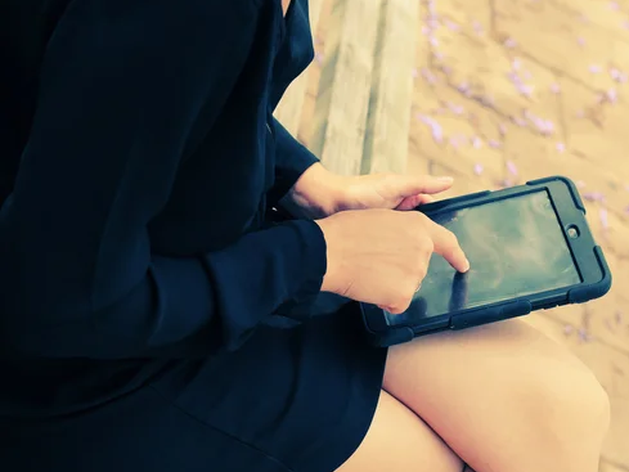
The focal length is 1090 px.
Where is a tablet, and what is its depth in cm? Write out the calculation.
Location: (503, 261)
Edge pixels: (367, 328), (585, 220)
Size in pixels = √((585 − 367)² + (328 − 220)²) = 243 px
Actual size ≈ 20.5 cm
Distance = focal length × actual size ÷ size in pixels = 1090 × 20.5 ÷ 243 = 92.0 cm
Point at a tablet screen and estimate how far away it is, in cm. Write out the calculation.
Location: (497, 257)
Edge pixels: (386, 317), (558, 224)
Size in pixels = √((558 − 386)² + (317 − 224)²) = 196 px
Actual size ≈ 16.5 cm
Distance = focal length × actual size ÷ size in pixels = 1090 × 16.5 ÷ 196 = 91.8 cm
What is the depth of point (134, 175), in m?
0.647
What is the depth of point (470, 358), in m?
0.898
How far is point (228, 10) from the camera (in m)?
0.623
